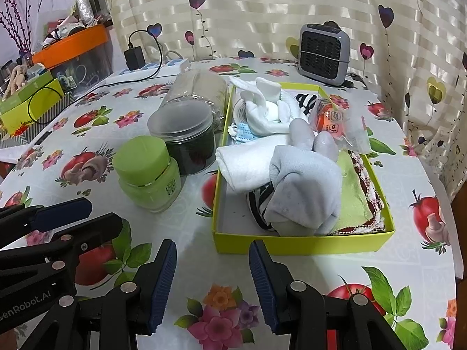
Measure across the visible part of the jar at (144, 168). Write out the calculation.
Physical size ≈ 7.6 cm
Opposite edges: (128, 140), (168, 207)
Apparent size = √((168 − 128)² + (207 − 140)²) = 78 px
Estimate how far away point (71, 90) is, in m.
0.568
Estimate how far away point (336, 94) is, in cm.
35.1
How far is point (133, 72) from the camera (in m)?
0.515
